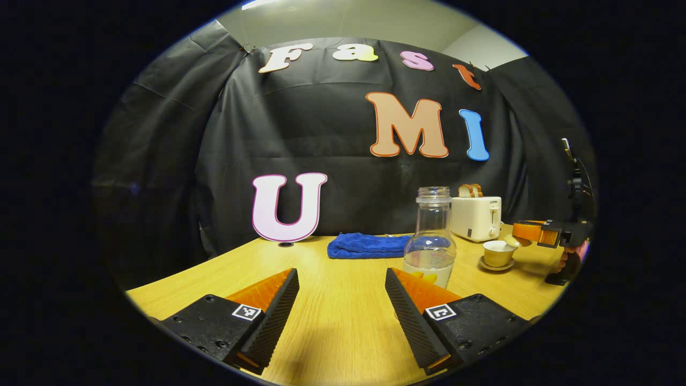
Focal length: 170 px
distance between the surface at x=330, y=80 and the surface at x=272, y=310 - 879 millimeters
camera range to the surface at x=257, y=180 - 632 millimeters
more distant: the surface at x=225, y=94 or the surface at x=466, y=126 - The surface at x=466, y=126
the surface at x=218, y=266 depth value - 309 millimeters
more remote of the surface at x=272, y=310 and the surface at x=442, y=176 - The surface at x=442, y=176
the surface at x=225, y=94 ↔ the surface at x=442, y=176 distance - 1149 millimeters
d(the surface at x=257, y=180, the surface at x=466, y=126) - 1059 millimeters
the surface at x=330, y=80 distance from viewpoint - 625 millimeters
